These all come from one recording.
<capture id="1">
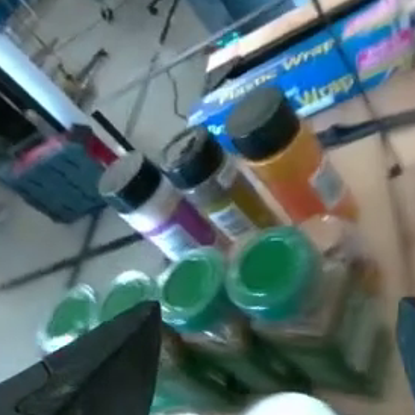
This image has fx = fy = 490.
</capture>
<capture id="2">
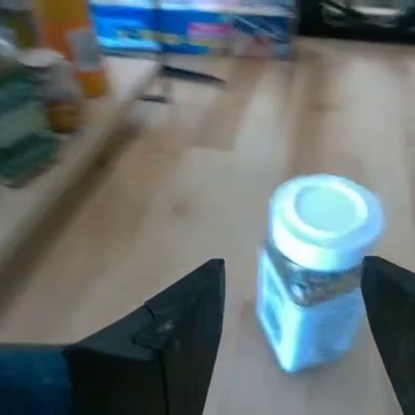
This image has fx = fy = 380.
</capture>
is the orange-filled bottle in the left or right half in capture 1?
right
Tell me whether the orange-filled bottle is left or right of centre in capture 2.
left
